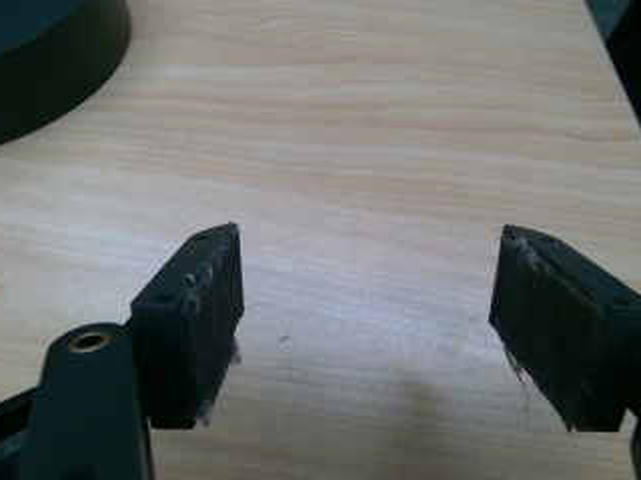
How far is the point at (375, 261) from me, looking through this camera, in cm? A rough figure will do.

~14 centimeters

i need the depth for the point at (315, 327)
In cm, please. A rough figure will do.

~13 centimeters

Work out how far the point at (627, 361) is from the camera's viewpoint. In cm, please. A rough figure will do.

~7 centimeters

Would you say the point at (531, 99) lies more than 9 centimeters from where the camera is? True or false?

true

